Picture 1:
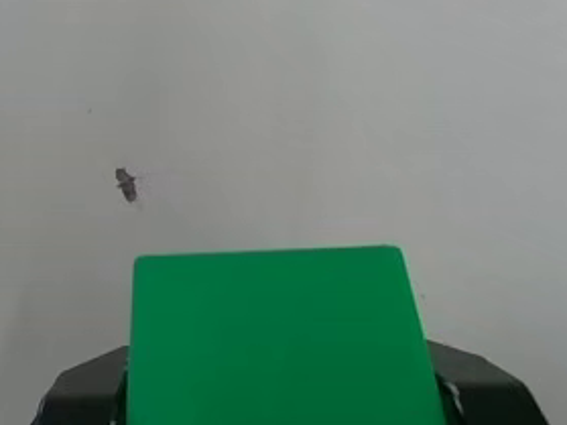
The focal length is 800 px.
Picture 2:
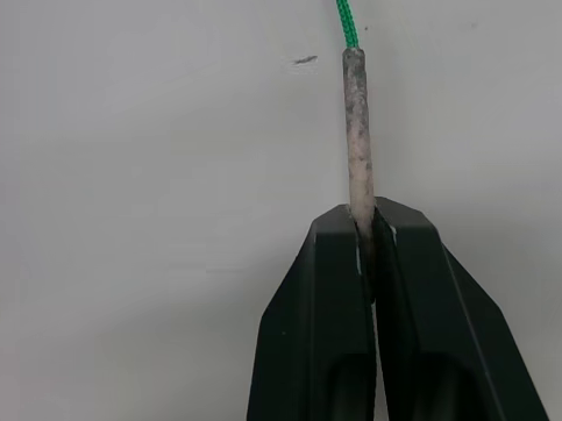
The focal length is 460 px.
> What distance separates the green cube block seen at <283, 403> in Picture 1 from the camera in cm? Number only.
7.0
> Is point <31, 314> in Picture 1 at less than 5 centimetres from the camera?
No.
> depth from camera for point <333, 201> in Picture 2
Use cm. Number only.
10.2
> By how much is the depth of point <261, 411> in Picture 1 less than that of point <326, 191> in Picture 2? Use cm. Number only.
3.4
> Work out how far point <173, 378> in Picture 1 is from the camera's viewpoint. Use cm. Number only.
7.1
